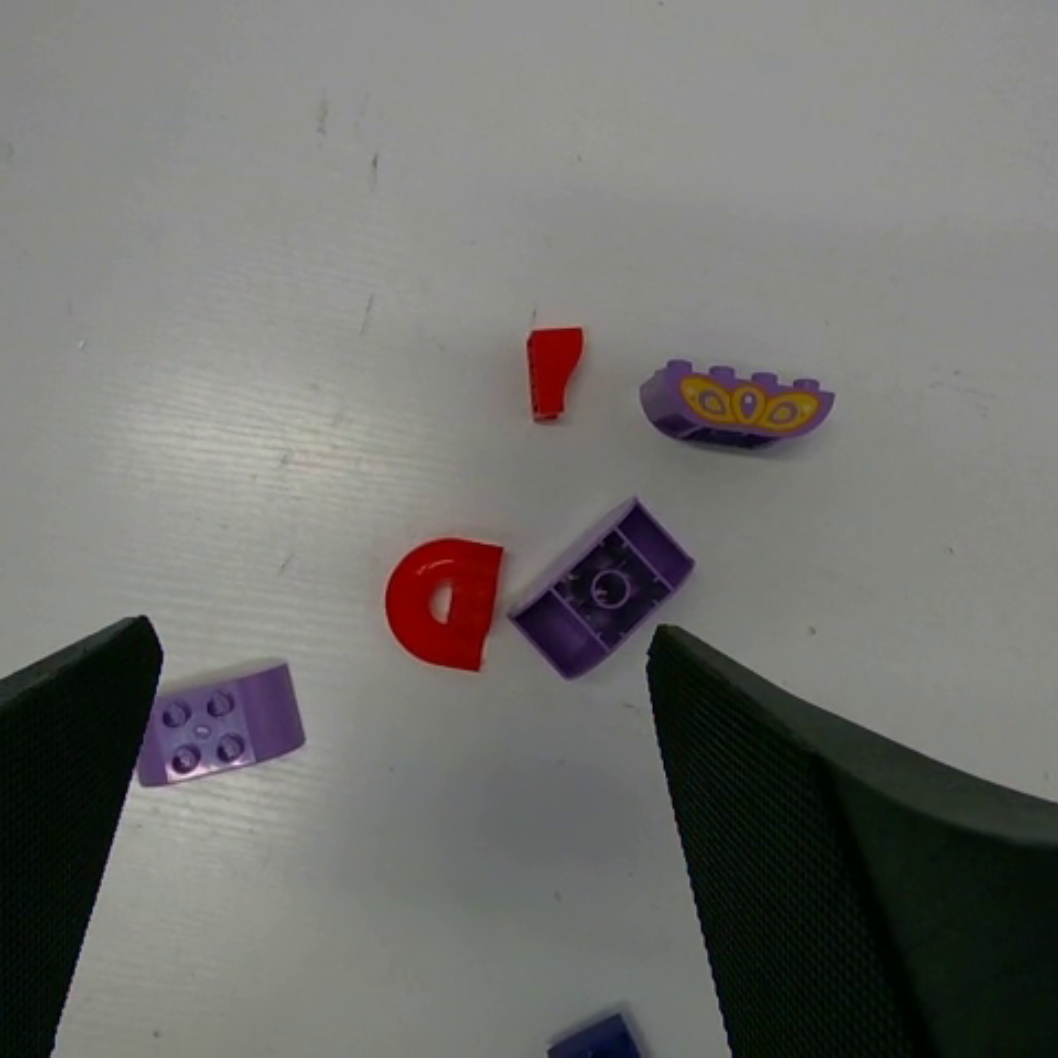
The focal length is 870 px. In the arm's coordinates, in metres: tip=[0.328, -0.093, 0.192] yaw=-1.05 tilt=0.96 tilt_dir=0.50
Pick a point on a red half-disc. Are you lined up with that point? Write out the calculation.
Red half-disc: pixel (446, 602)
Going straight down, the gripper lands at: (404, 618)
Gap right in the picture ≈ 0.015 m
Gap up in the picture ≈ 0.006 m
Picture right, in the arm's axes = (cos(yaw), sin(yaw)) = (cos(-1.05), sin(-1.05)) = (0.498, -0.867)
Picture up, in the arm's axes = (-sin(yaw), cos(yaw)) = (0.867, 0.498)
Move = gap right * picture right + gap up * picture up = 0.015 * (0.498, -0.867) + 0.006 * (0.867, 0.498) = (0.013, -0.010) m
Goal = tip + move = (0.328, -0.093) + (0.013, -0.010) = (0.341, -0.103) m
Distance to move = sqrt(0.013^2 + (-0.010)^2) = 0.016 m
Lined up (within 0.02 m)? 0.016 < 0.02, so yes
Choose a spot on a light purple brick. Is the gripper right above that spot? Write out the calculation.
Light purple brick: pixel (219, 728)
Going straight down, the gripper lands at: (404, 618)
Gap right in the picture ≈ -0.065 m
Gap up in the picture ≈ -0.040 m
Picture right, in the arm's axes = (cos(yaw), sin(yaw)) = (cos(-1.05), sin(-1.05)) = (0.498, -0.867)
Picture up, in the arm's axes = (-sin(yaw), cos(yaw)) = (0.867, 0.498)
Move = gap right * picture right + gap up * picture up = -0.065 * (0.498, -0.867) + (-0.040) * (0.867, 0.498) = (-0.067, 0.036) m
Goal = tip + move = (0.328, -0.093) + (-0.067, 0.036) = (0.261, -0.057) m
Distance to move = sqrt((-0.067)^2 + 0.036^2) = 0.076 m
Lined up (within 0.02 m)? 0.076 >= 0.02, so no
